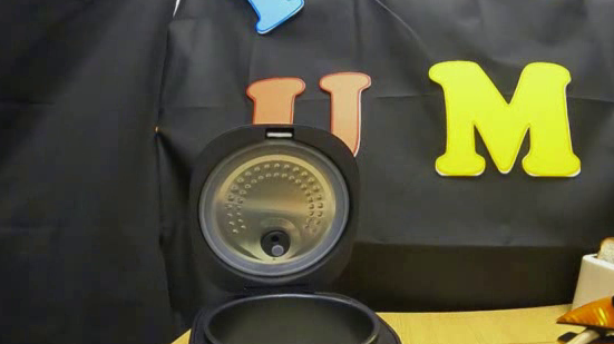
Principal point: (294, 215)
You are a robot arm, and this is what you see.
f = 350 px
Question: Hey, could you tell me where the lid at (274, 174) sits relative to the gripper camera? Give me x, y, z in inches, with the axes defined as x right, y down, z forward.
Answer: (-0.9, -2.1, 16.7)

